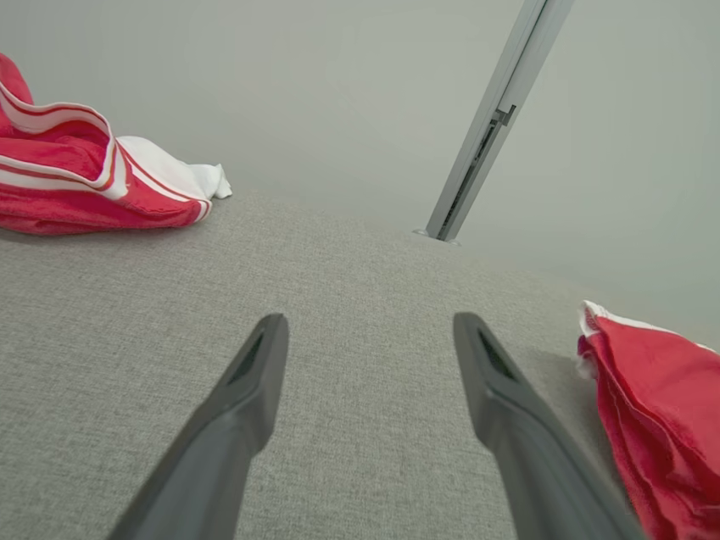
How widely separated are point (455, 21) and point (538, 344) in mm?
547

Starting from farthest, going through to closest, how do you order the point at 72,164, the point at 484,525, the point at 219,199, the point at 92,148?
the point at 219,199 → the point at 92,148 → the point at 72,164 → the point at 484,525

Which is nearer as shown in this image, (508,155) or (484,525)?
(484,525)

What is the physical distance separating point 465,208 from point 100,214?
0.654m

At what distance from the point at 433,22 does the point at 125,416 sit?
67.8 centimetres

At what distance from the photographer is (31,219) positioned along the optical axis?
246 millimetres

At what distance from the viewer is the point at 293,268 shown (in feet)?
1.026

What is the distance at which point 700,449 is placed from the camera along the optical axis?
20.9cm

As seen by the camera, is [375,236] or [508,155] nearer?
[375,236]

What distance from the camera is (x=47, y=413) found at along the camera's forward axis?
0.173 m

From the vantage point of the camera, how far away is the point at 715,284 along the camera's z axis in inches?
34.58

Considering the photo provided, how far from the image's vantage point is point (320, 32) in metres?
0.659

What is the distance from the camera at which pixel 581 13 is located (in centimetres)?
63.7

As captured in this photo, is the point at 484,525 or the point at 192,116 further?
the point at 192,116

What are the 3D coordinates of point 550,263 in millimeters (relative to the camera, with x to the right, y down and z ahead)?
(397, -14, 855)

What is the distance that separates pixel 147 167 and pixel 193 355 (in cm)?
18.4

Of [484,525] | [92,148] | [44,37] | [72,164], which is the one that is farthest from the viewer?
[44,37]

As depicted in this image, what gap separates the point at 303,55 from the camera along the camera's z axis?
67.5 centimetres

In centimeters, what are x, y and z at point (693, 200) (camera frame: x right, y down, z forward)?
(65.0, -13.7, 78.1)

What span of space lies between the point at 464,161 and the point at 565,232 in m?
0.262

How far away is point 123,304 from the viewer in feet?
0.766

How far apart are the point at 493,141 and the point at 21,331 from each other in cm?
71.5

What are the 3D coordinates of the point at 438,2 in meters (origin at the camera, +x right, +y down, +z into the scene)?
(0.118, -0.398, 0.636)
